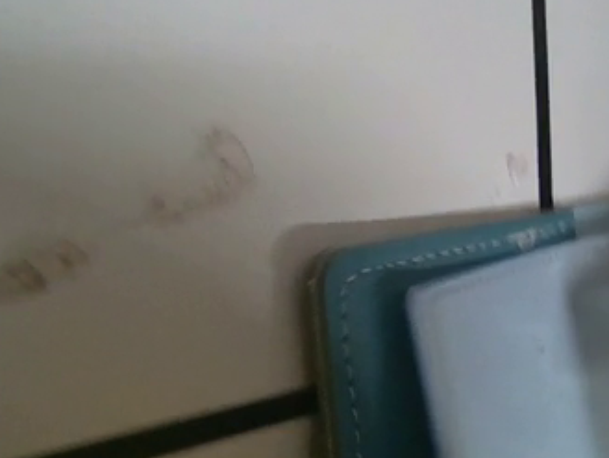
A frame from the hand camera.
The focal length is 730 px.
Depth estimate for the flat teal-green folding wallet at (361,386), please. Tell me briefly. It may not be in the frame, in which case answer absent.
Somewhere near 9.7 centimeters.
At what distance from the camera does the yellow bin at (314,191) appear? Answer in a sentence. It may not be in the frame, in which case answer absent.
absent
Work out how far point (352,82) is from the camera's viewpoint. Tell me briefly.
10.2 centimeters.
